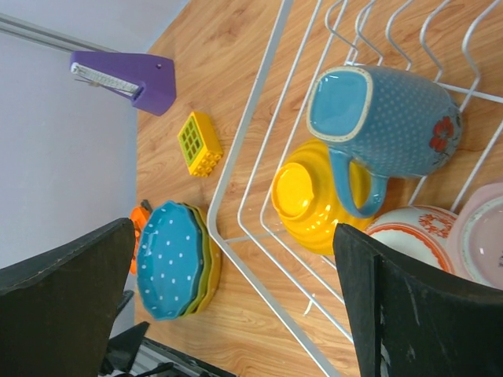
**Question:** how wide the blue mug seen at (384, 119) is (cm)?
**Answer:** 9.1

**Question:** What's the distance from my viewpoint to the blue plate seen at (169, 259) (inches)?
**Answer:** 22.9

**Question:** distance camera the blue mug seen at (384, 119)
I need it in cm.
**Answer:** 21.1

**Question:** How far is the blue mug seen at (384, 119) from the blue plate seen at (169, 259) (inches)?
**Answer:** 18.2

